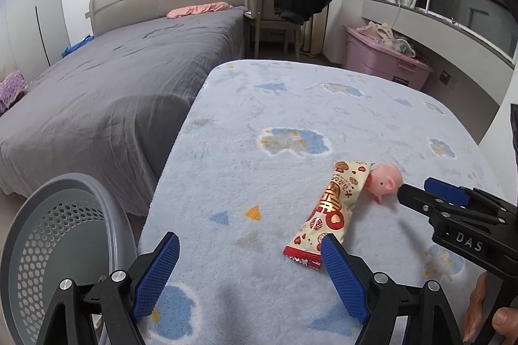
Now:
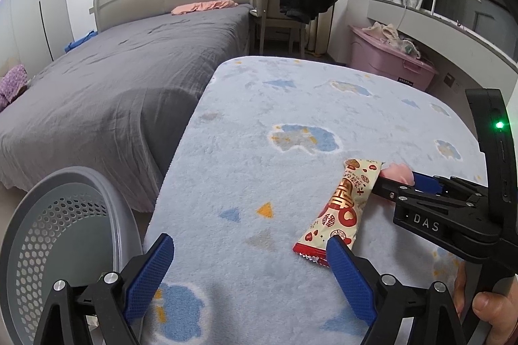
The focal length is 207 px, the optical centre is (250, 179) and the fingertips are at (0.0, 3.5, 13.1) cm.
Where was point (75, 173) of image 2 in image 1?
[72, 179]
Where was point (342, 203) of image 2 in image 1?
[329, 207]
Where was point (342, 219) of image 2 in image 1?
[329, 223]
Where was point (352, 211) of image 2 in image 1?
[339, 214]
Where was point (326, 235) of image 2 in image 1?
[313, 239]
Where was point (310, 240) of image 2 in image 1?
[299, 244]
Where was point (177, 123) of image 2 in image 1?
[170, 128]
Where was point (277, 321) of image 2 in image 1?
[265, 320]
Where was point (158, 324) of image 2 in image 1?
[151, 322]
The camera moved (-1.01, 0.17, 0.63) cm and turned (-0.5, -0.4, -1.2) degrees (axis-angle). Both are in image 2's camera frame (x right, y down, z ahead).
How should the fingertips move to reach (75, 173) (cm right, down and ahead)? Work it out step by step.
Same point in image 1: (72, 179)
Lens distortion: too large to triangulate
Estimated depth ~ 17.3 cm
Right of the camera ~ -20.1 cm
Down from the camera ~ -0.8 cm
From the fingertips = (right, down, depth) - fingertips = (-20.1, -0.8, 17.3) - (0.0, 3.5, 13.1) = (-20.1, -4.3, 4.2) cm
Is that point where the fingertips would close? no
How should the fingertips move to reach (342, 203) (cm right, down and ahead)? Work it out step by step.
Same point in image 1: (329, 207)
Lens distortion: too large to triangulate
Estimated depth ~ 14.2 cm
Right of the camera ~ 6.8 cm
Down from the camera ~ 1.8 cm
From the fingertips = (right, down, depth) - fingertips = (6.8, 1.8, 14.2) - (0.0, 3.5, 13.1) = (6.8, -1.7, 1.1) cm
Is that point where the fingertips would close? no
